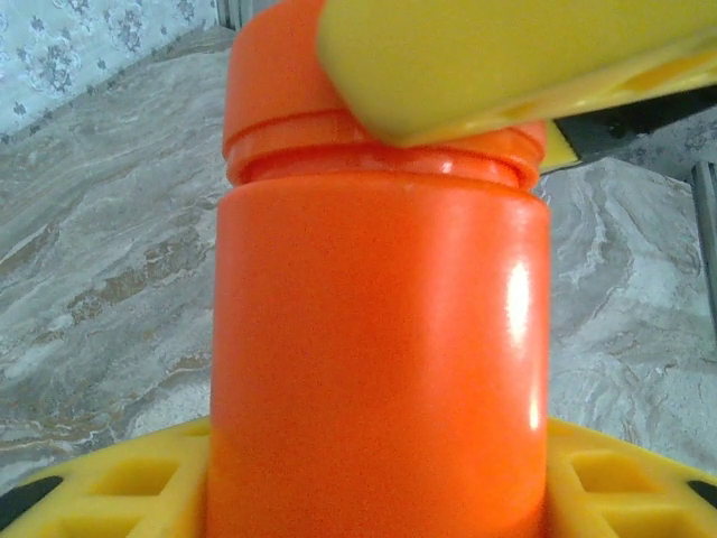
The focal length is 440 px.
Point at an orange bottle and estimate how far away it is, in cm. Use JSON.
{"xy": [379, 376], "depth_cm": 5.0}
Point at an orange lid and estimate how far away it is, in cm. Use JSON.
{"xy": [285, 105], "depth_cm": 5.5}
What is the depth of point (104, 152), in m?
0.451
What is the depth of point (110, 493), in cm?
6.3
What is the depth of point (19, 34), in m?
0.430
